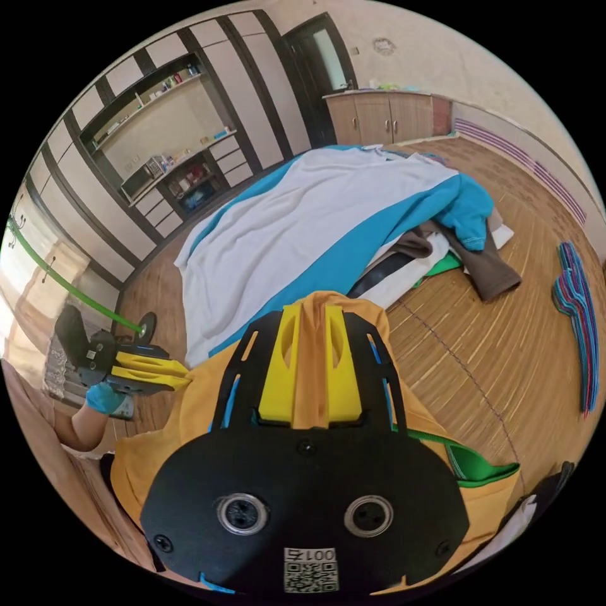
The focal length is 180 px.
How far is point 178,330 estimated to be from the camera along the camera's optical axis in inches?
48.42

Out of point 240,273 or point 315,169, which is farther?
point 315,169

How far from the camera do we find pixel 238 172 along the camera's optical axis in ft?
6.706

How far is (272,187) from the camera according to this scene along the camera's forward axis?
455 millimetres

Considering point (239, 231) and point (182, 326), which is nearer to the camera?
point (239, 231)

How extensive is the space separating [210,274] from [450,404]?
49.1 centimetres

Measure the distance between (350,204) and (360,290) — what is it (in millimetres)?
173

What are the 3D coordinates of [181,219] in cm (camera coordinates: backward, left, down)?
(-211.5, 187.8, -133.5)

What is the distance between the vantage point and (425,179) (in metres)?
0.238

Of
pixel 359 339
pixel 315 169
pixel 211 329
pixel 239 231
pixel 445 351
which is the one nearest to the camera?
pixel 359 339

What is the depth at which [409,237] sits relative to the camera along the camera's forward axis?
0.688ft

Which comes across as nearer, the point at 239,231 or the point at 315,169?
the point at 239,231

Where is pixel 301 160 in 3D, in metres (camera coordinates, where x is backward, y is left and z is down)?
(-0.452, 0.010, -0.470)

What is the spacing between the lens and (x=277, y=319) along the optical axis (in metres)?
0.102

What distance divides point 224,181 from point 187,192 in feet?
1.884

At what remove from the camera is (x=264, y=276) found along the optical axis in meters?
0.291

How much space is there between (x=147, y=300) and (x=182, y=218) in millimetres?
1355

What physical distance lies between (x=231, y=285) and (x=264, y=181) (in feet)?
1.277

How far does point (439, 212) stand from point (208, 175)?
297.3 centimetres

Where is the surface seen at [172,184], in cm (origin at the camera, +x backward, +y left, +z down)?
(-172.8, 188.7, -175.5)

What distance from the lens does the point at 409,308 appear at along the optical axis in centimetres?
23.3

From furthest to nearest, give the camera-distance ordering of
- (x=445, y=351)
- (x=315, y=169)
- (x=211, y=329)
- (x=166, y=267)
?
(x=166, y=267) > (x=315, y=169) > (x=211, y=329) > (x=445, y=351)

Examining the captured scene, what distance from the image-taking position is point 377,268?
0.755 feet
